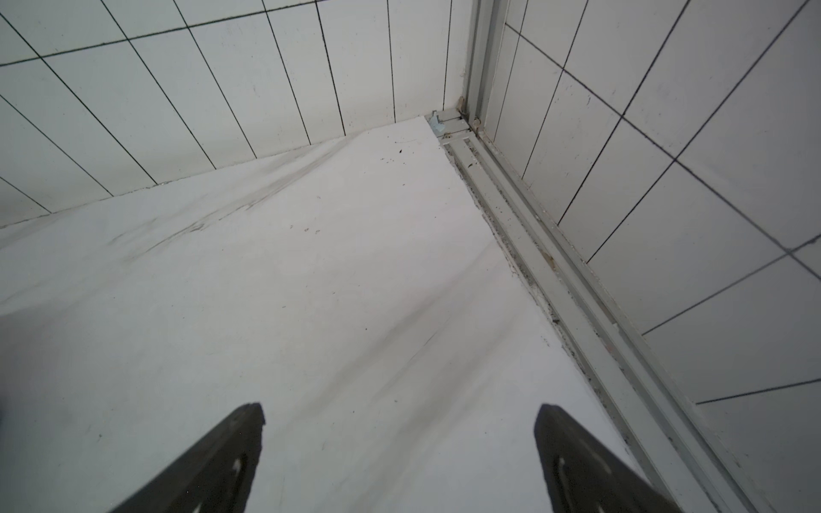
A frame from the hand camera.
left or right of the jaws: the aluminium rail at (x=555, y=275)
right
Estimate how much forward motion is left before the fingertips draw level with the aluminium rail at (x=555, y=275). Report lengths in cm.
17.2 cm
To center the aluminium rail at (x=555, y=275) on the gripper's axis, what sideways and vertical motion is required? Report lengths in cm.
right: 14.4 cm, down: 4.7 cm
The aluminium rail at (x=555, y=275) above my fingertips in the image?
yes
